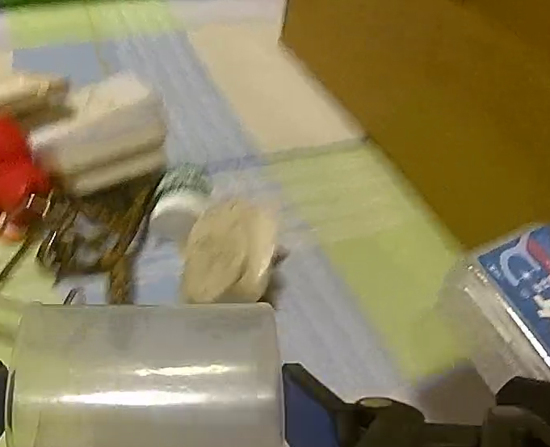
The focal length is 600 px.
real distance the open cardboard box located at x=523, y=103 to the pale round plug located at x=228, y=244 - 16 cm
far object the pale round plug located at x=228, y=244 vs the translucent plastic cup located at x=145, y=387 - the pale round plug
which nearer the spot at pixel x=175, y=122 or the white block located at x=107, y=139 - the white block located at x=107, y=139
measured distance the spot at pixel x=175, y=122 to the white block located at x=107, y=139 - 11 cm
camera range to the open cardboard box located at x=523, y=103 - 28 cm
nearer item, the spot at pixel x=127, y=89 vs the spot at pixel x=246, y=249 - the spot at pixel x=246, y=249
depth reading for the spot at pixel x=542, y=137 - 28 cm
